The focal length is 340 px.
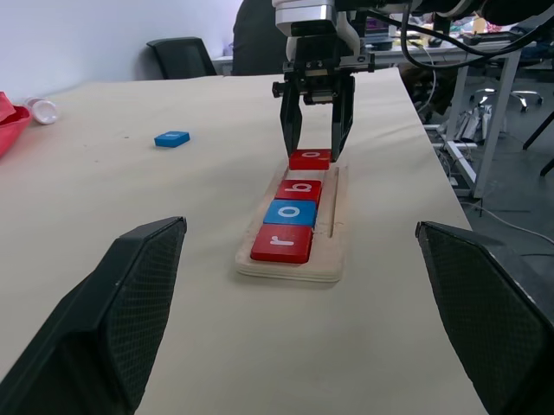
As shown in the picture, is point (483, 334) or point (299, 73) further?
point (299, 73)

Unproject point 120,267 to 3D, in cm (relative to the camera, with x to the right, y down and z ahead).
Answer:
(-3.0, 1.1, 6.6)

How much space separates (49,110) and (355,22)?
18.47 inches

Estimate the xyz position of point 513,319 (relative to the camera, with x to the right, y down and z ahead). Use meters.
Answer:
(0.044, 0.020, 0.062)

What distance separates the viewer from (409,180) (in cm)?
27.1

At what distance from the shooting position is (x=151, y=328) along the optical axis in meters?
0.075

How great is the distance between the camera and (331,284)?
0.177m

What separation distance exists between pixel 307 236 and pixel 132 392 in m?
0.138

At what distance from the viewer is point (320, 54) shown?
0.261m

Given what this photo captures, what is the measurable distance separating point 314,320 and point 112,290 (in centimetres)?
11.3

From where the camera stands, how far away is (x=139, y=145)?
0.401 m

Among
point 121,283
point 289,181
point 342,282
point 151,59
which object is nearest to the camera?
point 121,283

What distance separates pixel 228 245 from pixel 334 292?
76 mm

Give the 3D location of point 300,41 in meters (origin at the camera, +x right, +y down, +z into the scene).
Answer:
(0.019, -0.131, 0.262)

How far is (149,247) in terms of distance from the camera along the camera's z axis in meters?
0.074

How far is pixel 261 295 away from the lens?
174 mm

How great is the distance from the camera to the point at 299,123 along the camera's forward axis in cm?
30.5

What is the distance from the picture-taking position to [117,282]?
0.205 ft

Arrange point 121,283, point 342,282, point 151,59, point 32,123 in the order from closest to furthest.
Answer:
point 121,283
point 342,282
point 32,123
point 151,59

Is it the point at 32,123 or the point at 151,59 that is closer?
the point at 32,123

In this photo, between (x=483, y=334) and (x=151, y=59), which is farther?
(x=151, y=59)

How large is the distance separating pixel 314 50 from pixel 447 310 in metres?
0.231

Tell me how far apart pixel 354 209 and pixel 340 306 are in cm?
9.1
